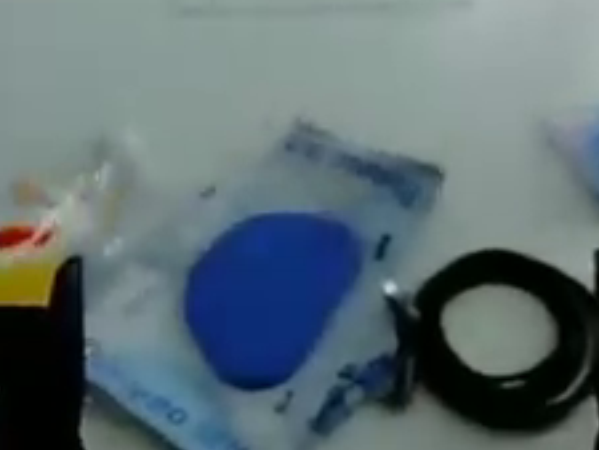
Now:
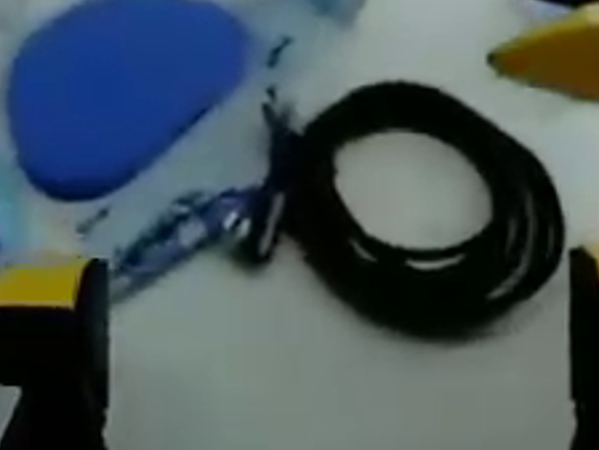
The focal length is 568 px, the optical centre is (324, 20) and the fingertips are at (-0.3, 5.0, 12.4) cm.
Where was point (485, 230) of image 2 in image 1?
[557, 350]
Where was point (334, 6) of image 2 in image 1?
[414, 200]
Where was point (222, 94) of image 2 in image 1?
[349, 287]
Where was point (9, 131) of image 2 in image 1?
[198, 348]
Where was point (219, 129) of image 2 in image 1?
[353, 315]
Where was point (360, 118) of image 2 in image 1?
[454, 283]
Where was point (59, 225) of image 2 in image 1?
[260, 409]
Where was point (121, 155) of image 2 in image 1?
[289, 349]
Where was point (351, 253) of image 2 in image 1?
[466, 385]
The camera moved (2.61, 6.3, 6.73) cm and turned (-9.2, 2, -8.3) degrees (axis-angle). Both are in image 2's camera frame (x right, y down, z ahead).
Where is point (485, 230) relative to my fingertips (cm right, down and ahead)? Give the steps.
Match in image 1: (557, 350)
Lens distortion: too large to triangulate
Depth: about 19.3 cm
Right of the camera: about 6.0 cm
Down from the camera: about 7.7 cm
From the fingertips = (right, down, depth) - fingertips = (6.0, 7.7, 19.3) - (-0.3, 5.0, 12.4) = (6.3, 2.7, 6.9) cm
Is that point where the fingertips would close? no
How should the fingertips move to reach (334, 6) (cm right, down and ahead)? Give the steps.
Match in image 1: (414, 200)
Lens distortion: too large to triangulate
Depth: about 25.6 cm
Right of the camera = (x - centre x) * depth / focal length = (334 - 324) * 25.6 / 568 = 0.5 cm
Down from the camera = (y - centre y) * depth / focal length = (6 - 20) * 25.6 / 568 = -0.6 cm
From the fingertips = (right, down, depth) - fingertips = (0.5, -0.6, 25.6) - (-0.3, 5.0, 12.4) = (0.8, -5.6, 13.2) cm
Is that point where the fingertips would close? no
